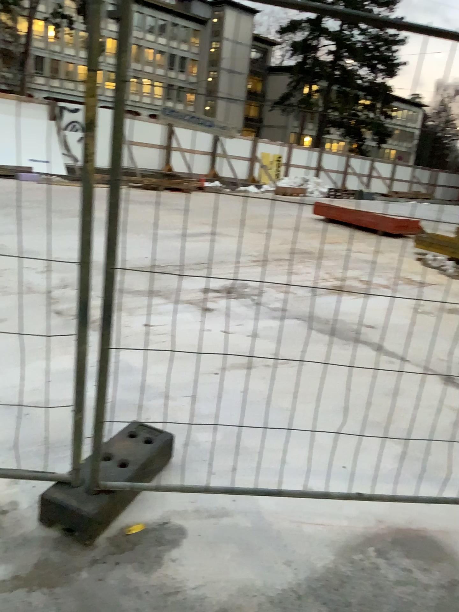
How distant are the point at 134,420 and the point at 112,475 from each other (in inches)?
15.9

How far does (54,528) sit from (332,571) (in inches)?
42.6

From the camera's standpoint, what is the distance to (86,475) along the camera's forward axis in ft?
6.72

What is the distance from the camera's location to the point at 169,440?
2.52m

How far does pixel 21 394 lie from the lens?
9.37ft

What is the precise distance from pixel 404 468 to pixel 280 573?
3.24 ft

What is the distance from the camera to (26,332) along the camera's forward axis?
362cm

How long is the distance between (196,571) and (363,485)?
100cm

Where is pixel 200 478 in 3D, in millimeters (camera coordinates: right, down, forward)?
(-134, 861, 2443)

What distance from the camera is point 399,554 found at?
82.4 inches

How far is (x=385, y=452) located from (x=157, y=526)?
1266 millimetres

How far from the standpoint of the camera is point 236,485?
2414mm

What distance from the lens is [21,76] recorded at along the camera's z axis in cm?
158

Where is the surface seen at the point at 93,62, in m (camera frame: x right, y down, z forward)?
(-0.42, -0.74, 1.58)

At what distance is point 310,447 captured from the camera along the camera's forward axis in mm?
2645

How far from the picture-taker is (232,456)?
2590 millimetres

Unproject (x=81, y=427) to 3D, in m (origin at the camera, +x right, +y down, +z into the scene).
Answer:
(-0.63, 0.55, 2.17)
